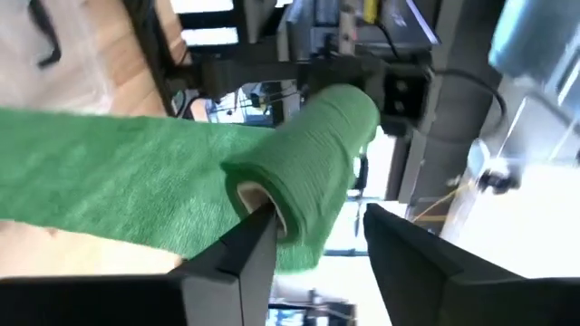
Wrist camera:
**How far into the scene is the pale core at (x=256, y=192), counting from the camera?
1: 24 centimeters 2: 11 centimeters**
2

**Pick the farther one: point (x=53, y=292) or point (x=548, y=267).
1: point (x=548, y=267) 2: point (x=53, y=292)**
1

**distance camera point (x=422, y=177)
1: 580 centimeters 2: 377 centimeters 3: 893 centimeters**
2

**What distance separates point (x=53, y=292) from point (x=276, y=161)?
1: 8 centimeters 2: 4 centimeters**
1

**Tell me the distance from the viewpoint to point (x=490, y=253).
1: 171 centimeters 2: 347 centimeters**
2

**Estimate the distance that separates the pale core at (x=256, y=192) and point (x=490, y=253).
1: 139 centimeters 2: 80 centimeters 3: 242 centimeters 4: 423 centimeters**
4

